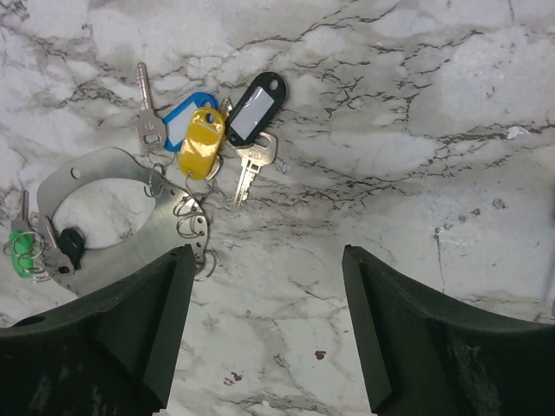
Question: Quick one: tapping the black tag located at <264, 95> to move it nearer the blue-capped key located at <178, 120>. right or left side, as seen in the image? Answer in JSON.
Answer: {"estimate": "right"}

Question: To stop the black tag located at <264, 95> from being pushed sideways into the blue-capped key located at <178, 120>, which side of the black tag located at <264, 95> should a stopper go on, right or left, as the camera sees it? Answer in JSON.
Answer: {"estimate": "left"}

